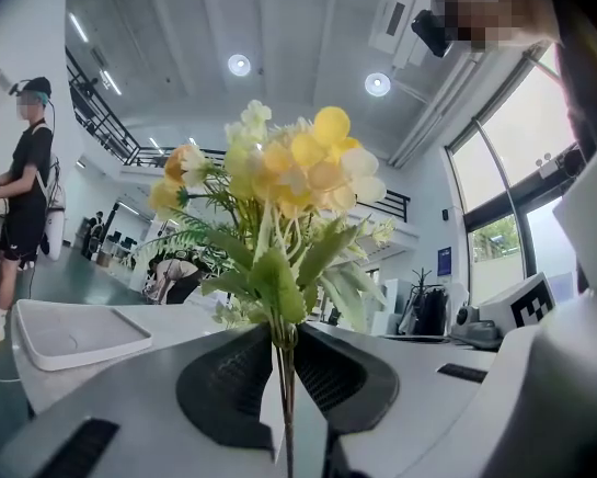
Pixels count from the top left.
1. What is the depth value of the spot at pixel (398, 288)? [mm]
2729mm.
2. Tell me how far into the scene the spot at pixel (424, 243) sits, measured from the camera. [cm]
268.5cm.
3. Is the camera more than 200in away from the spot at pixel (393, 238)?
No.
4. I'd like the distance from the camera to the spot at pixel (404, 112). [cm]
312.5cm.
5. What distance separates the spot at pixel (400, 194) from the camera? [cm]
347.5cm.
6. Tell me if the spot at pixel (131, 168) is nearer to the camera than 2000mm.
No.
